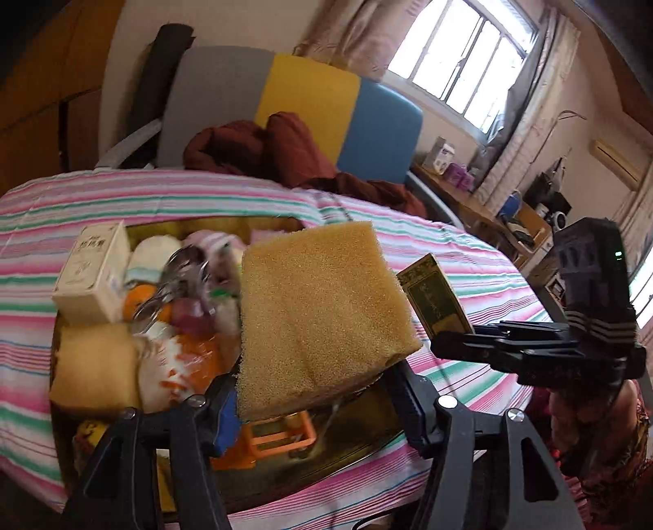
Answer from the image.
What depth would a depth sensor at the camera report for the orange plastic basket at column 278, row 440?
15.1 centimetres.
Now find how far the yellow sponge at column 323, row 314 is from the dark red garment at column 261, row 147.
52.0 centimetres.
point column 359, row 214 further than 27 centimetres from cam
Yes.
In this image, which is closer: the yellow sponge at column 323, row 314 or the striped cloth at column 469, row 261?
The yellow sponge.
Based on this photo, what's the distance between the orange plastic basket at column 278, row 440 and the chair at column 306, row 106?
102.6 centimetres.
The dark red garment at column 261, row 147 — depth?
48.7 centimetres.
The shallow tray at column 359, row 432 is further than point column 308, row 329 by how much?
10.2 centimetres.
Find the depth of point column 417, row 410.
7.2 centimetres.
